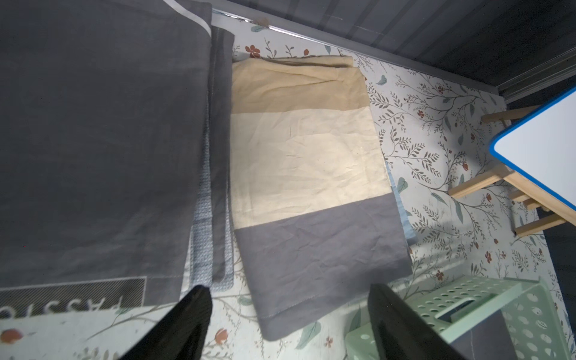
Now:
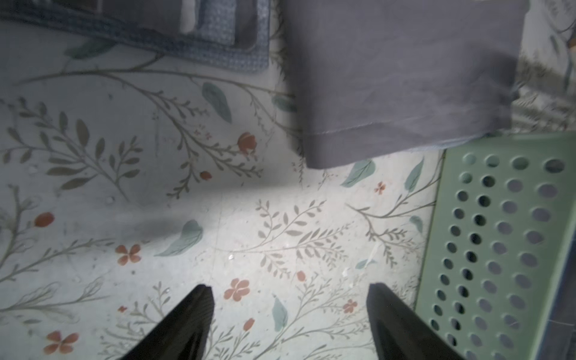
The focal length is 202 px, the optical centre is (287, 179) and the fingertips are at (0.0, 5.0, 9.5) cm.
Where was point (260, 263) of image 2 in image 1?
out of view
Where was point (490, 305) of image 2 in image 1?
out of view
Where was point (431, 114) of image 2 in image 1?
[345, 279]
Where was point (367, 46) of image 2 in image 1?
[289, 258]
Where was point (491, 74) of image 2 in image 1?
[386, 237]
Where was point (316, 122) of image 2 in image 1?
[262, 311]
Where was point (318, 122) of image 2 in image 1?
[263, 310]
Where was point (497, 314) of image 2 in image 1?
out of view
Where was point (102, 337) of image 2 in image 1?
out of view
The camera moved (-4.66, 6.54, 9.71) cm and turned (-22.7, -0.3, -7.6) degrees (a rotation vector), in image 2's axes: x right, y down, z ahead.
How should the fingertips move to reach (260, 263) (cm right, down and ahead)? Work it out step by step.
In image 1: out of view, so can't triangulate
Depth ≈ 14.1 cm
Right of the camera ≈ -1.9 cm
Down from the camera ≈ 5.5 cm
Offset = (right, down, depth) - fingertips = (-1.9, 5.5, 14.1) - (0.0, 5.0, 9.5) = (-1.9, 0.5, 4.6) cm
Between the fingers? no
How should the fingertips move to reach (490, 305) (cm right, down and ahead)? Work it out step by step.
In image 1: out of view, so can't triangulate
Depth ≈ 15.3 cm
Right of the camera ≈ 15.5 cm
Down from the camera ≈ 9.0 cm
Offset = (right, down, depth) - fingertips = (15.5, 9.0, 15.3) - (0.0, 5.0, 9.5) = (15.5, 4.0, 5.8) cm
Between the fingers? no
